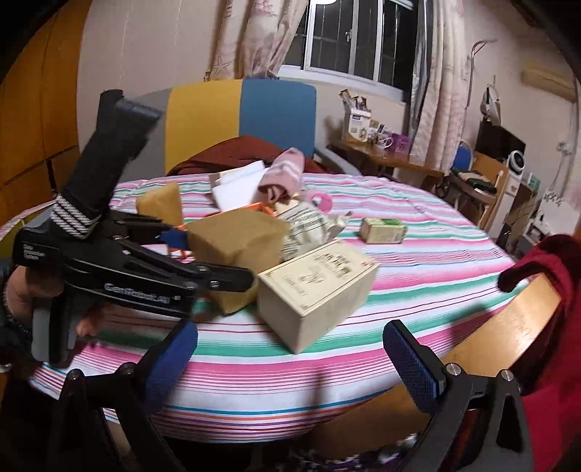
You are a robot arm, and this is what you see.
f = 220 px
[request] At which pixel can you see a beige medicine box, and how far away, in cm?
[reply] <316, 287>, 16.1 centimeters
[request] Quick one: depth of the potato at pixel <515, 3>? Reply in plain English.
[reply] I don't see a potato.
